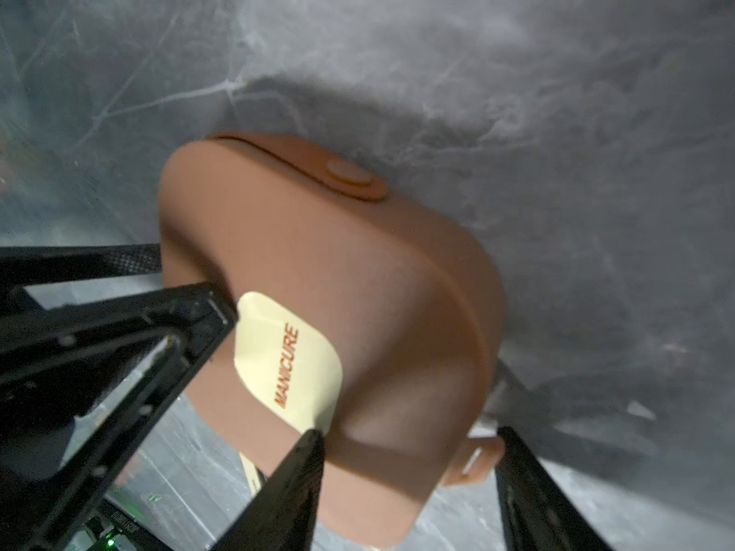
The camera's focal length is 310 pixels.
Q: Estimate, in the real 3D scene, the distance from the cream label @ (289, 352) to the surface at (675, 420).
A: 100 millimetres.
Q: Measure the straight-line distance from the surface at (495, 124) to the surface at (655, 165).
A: 34 millimetres.
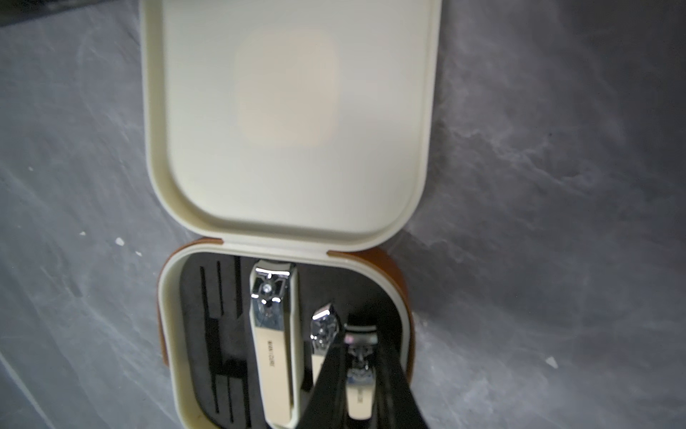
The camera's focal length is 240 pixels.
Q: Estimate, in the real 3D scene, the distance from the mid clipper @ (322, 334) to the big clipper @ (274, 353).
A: 21 millimetres.
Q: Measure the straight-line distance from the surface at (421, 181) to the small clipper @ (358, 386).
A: 70 millimetres.
